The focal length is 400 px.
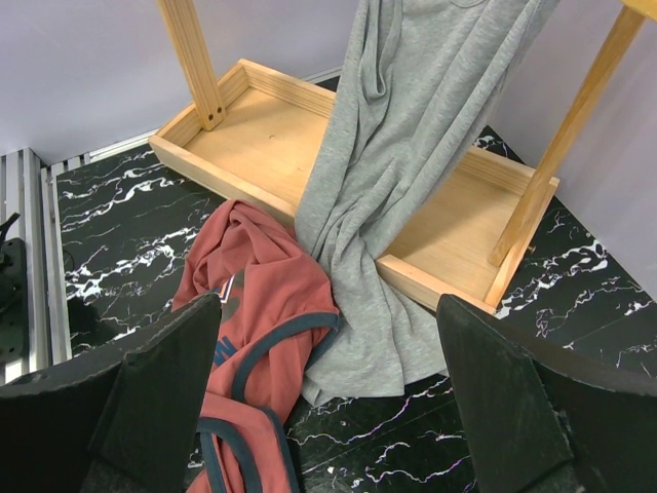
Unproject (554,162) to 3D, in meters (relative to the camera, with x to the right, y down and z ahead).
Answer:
(0.207, -0.082, 0.371)

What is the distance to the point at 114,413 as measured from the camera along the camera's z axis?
77mm

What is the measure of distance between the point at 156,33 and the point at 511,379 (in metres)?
0.762

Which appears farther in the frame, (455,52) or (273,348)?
(273,348)

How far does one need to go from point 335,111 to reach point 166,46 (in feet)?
1.232

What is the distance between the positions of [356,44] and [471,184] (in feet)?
0.885

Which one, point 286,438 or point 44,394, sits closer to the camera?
point 44,394

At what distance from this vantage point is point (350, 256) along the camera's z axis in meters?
0.478

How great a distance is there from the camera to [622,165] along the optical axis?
0.468 m

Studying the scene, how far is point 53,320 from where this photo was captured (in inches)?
21.47

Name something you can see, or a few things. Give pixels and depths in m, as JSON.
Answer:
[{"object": "wooden tray", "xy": [258, 123], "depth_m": 0.702}]

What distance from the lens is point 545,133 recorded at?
0.563m

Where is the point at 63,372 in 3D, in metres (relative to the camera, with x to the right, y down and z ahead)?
(-0.053, 0.024, 0.078)

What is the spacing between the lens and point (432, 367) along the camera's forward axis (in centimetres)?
45.7

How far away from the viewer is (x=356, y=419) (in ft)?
1.490

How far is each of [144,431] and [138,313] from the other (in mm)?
506

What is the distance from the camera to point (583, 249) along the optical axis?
0.542m

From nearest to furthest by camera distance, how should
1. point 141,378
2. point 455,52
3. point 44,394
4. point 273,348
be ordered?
1. point 44,394
2. point 141,378
3. point 455,52
4. point 273,348
